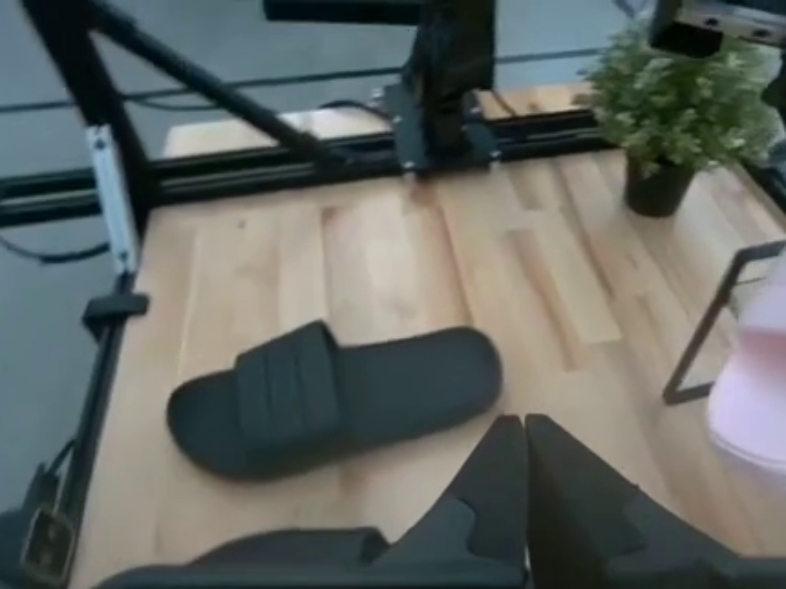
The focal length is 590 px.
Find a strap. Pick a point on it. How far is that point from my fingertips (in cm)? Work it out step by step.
Where the fingertips would meet: at (526, 432), depth ~ 10.9 cm
Strap: at (286, 383), depth ~ 45.7 cm
Forward = object depth - fingertip depth = 45.7 - 10.9 = 34.8 cm
Right of the fingertips ~ -15.2 cm
Down from the fingertips ~ 2.1 cm
Distance = sqrt(forward**2 + right**2 + down**2) = sqrt(34.8**2 + (-15.2)**2 + 2.1**2) = 38.0 cm
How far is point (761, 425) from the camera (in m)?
0.220
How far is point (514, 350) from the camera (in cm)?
55.7
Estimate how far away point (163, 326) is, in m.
0.581
